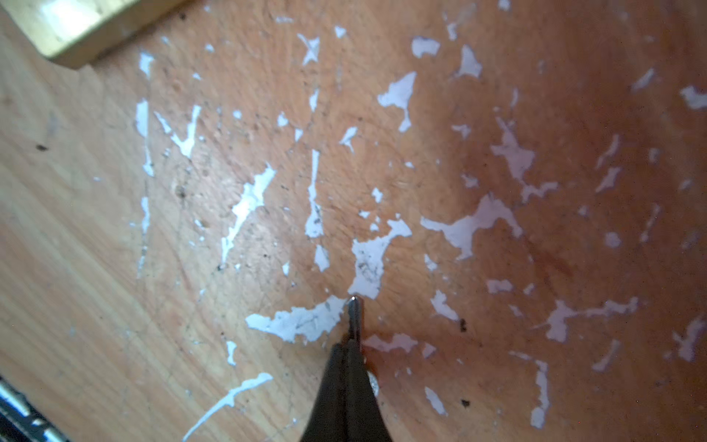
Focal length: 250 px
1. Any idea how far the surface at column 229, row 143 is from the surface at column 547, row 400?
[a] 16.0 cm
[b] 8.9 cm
[a] 16.0 cm
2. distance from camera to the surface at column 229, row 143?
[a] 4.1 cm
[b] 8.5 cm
[b] 8.5 cm
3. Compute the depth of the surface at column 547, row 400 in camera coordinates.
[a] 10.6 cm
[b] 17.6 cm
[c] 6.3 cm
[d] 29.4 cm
[a] 10.6 cm
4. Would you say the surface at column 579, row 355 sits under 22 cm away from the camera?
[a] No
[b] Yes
[b] Yes
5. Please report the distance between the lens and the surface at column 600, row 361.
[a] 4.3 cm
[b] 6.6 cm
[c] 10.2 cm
[c] 10.2 cm
